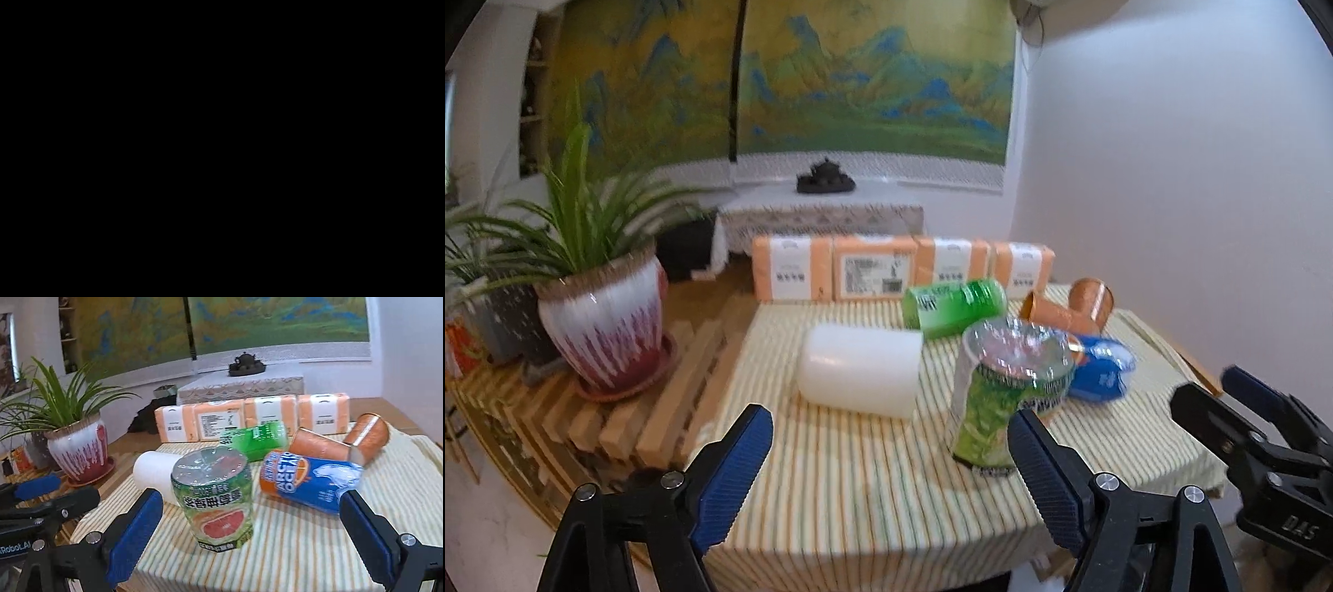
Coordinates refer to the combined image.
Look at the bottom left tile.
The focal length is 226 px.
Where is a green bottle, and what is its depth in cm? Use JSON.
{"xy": [256, 441], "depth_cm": 38.1}
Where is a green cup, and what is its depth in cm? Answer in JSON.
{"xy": [214, 503], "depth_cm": 19.8}
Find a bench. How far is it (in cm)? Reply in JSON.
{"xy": [413, 524], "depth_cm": 19.9}
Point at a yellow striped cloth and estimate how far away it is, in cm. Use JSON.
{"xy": [303, 554], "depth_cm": 20.9}
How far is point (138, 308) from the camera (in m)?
1.720
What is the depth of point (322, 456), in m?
0.308
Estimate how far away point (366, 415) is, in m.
0.360
